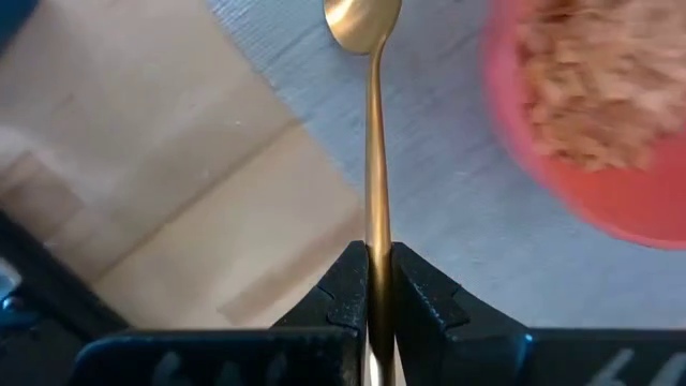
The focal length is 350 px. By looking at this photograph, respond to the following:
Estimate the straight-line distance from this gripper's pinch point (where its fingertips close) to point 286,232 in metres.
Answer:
0.091

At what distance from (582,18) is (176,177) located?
19.9 cm

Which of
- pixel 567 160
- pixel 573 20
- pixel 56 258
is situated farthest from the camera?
pixel 56 258

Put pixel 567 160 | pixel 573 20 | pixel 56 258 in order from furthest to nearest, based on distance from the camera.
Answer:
pixel 56 258 > pixel 567 160 > pixel 573 20

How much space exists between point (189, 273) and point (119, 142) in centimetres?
7.8

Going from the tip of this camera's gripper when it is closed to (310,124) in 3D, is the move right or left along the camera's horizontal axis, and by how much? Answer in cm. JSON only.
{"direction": "left", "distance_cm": 2.8}

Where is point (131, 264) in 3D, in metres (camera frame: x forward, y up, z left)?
(0.190, -0.038, 0.119)

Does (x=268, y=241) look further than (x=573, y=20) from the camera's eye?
Yes

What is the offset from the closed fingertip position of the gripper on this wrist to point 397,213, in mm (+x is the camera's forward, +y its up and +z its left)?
(81, 9, -18)

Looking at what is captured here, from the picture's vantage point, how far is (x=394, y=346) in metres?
0.086

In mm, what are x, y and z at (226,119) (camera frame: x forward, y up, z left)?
(173, 38, 60)

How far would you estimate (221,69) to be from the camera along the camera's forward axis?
16.7 cm

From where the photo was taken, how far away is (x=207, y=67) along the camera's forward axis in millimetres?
167

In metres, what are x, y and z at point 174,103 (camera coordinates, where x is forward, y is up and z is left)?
(0.170, 0.046, 0.085)

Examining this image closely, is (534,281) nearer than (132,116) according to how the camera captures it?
No

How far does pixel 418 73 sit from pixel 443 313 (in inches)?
5.48

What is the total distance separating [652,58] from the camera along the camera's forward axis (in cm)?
14.3

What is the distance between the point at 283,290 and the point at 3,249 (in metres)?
0.137

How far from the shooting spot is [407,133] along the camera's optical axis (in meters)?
0.180

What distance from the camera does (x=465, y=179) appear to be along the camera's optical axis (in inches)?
7.36

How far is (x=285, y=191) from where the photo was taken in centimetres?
18.4

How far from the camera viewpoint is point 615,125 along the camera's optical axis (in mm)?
154

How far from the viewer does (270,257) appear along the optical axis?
19.3 cm

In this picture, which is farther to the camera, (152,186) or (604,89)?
(152,186)

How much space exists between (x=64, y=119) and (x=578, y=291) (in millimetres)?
298

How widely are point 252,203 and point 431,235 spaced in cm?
10.0

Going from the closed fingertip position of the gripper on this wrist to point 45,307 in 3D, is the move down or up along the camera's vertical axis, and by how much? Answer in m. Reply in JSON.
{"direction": "down", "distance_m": 0.035}
